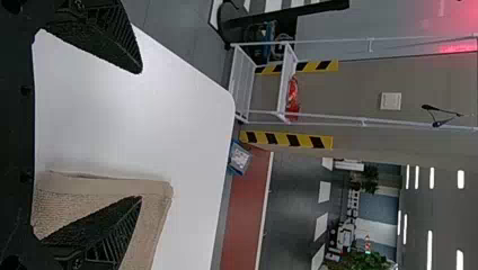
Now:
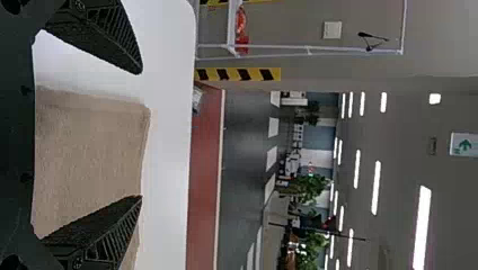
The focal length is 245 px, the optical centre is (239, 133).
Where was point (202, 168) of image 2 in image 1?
[242, 232]
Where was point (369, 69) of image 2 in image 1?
[437, 145]
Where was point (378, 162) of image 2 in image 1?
[459, 252]
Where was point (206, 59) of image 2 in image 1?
[256, 122]
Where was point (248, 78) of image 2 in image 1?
[297, 144]
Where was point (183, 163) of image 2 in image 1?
[205, 259]
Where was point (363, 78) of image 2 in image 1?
[431, 152]
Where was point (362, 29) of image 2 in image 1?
[426, 103]
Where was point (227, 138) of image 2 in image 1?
[271, 202]
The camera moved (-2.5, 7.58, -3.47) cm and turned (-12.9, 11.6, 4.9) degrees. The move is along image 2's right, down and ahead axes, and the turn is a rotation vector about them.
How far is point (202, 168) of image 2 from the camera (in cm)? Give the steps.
Same point in image 1: (242, 232)
Lens distortion: small
Without the rotation = (242, 232) rotated by (12.9, -11.6, -4.9) degrees = (199, 175)
Parallax in y = 175 - 168 = 7 px, too small to triangulate
Depth ~ 262.8 cm
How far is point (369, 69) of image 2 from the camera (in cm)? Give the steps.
Same point in image 1: (437, 145)
Lens distortion: small
Without the rotation = (437, 145) rotated by (12.9, -11.6, -4.9) degrees = (367, 78)
Parallax in y = 78 - 69 = 9 px, too small to triangulate
Depth ~ 172.3 cm
